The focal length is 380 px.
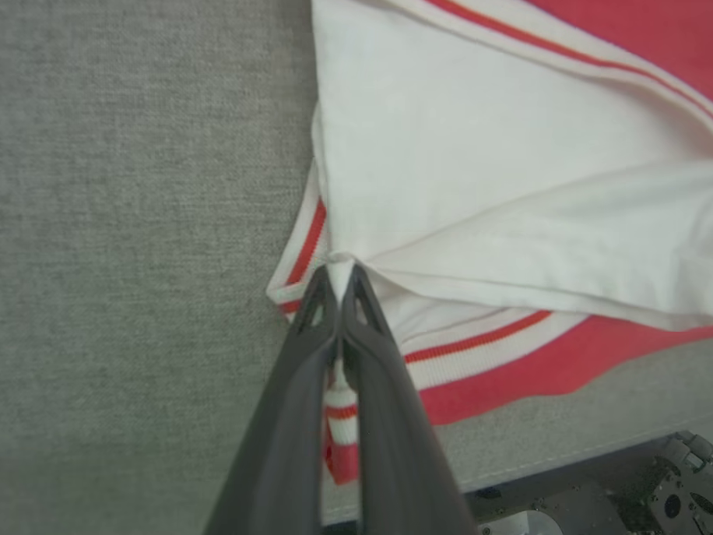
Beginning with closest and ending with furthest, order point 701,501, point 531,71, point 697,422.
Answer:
point 531,71, point 697,422, point 701,501

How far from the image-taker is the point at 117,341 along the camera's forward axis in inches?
3.77

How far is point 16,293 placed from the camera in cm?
8.7

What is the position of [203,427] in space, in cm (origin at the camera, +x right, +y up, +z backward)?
(-4.3, -4.6, -10.6)

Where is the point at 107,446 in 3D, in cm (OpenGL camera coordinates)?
(-6.8, -4.9, -9.9)

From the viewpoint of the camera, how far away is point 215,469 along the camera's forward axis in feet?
0.36

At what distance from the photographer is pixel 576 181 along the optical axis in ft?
0.43

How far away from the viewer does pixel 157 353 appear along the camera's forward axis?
9.9cm

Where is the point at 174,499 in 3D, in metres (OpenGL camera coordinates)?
(-0.053, -0.068, -0.107)

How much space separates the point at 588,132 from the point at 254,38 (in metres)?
0.11

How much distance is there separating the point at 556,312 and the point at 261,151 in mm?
108

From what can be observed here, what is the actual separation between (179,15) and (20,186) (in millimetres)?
60

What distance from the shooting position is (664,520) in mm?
410

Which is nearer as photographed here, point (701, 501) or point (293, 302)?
point (293, 302)

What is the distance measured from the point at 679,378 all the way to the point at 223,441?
0.18 m

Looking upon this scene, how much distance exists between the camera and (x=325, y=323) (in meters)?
0.09

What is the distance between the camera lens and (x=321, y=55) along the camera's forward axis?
0.10 meters

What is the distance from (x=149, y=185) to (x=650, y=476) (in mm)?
567

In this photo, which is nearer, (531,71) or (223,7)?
(223,7)

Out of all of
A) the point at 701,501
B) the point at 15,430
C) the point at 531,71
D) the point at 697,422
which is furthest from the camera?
the point at 701,501

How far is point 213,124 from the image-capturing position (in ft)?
0.32

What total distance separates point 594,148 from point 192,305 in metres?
0.14
